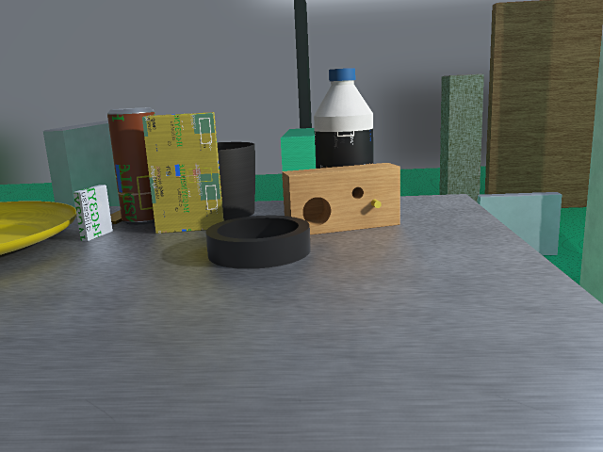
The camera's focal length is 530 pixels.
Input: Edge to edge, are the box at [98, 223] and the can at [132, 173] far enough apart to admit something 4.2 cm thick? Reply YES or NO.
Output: NO
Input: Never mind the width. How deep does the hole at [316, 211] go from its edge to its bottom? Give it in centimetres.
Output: 2.8 cm
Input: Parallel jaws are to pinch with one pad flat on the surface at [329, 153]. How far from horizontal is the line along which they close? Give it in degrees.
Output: 0 deg
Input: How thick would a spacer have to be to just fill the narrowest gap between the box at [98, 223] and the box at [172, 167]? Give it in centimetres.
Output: 5.2 cm
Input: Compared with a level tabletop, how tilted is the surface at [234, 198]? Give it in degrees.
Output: 85 deg
